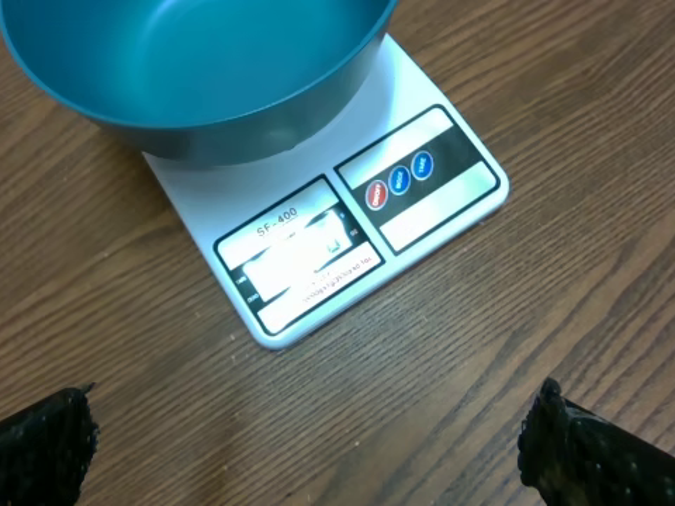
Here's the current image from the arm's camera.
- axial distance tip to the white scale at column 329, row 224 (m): 0.142
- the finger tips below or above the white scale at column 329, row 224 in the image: below
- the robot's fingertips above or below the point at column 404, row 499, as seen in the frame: above
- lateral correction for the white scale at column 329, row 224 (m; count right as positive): 0.007
